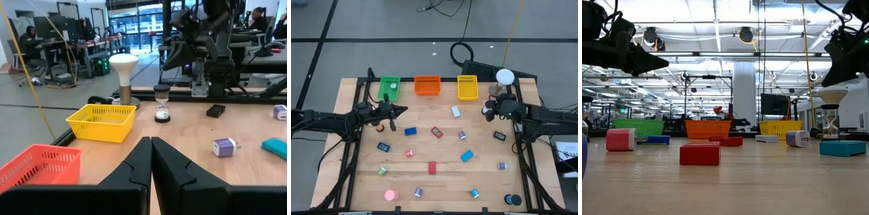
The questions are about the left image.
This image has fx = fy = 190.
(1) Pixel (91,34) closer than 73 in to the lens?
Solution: no
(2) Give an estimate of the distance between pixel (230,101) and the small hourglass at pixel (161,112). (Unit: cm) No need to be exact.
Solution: ~25 cm
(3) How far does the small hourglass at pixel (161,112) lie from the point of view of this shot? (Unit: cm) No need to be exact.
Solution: ~55 cm
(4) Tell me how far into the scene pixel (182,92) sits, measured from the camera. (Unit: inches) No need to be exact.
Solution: ~28 in
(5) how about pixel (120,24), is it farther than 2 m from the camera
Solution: yes
